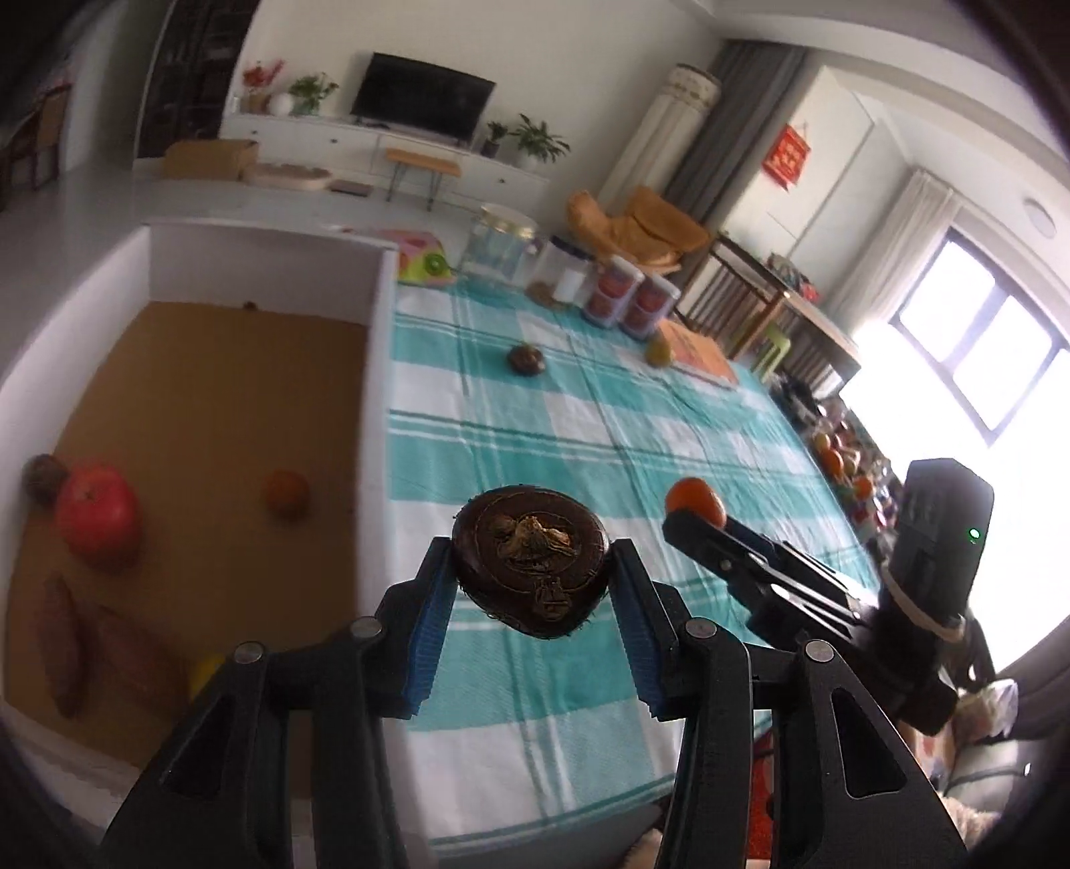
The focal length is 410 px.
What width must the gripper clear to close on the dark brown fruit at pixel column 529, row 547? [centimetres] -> 4.5 centimeters
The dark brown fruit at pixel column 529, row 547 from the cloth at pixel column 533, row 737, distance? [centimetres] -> 21.1 centimeters
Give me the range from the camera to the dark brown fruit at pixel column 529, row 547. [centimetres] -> 10.6 centimeters
